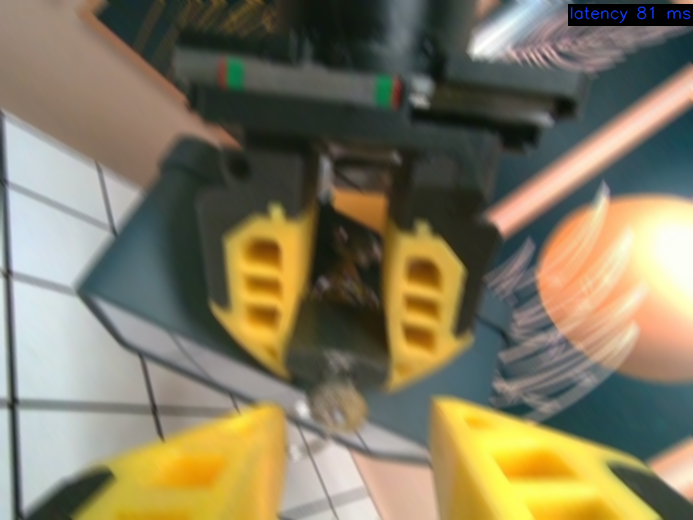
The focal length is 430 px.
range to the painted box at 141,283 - 0.146 m
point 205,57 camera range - 0.097 m
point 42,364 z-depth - 0.274 m
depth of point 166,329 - 0.145 m
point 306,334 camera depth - 0.126 m
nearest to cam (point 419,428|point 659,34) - point 419,428
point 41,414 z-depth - 0.253 m
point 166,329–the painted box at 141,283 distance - 0.018 m
